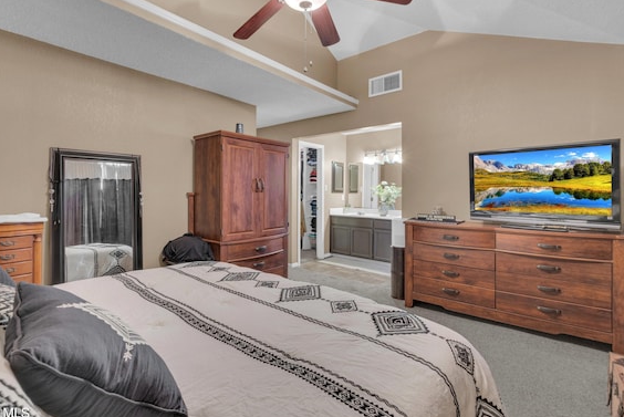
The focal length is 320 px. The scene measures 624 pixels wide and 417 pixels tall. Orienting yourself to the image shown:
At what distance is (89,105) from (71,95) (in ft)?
0.46

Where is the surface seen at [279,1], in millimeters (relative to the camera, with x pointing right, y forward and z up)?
(-210, 1974, 1327)

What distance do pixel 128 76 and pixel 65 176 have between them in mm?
1093

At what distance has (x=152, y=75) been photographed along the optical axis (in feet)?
10.1

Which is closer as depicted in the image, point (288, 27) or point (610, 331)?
point (610, 331)

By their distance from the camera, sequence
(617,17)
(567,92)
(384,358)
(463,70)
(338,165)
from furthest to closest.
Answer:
(338,165) → (463,70) → (567,92) → (617,17) → (384,358)

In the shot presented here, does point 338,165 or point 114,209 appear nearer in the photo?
point 114,209

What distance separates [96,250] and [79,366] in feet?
8.33

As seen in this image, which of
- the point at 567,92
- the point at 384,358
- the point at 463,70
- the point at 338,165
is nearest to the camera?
the point at 384,358

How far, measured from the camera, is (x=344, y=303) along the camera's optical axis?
4.95 ft

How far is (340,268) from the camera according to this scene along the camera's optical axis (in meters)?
5.22

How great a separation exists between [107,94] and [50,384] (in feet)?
9.60

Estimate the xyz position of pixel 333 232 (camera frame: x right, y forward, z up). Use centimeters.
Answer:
(42, 618, -47)

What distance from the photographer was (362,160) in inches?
250

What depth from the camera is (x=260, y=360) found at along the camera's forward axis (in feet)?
3.35

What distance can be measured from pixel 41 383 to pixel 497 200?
3.44 meters

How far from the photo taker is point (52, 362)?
591mm

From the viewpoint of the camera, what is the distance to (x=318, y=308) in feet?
4.72

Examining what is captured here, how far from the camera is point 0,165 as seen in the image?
2243 mm

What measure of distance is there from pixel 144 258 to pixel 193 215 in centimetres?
65

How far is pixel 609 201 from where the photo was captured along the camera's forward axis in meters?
2.57

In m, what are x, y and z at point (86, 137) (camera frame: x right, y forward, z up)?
(-1.94, 2.67, 0.61)

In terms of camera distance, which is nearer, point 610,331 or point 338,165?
point 610,331
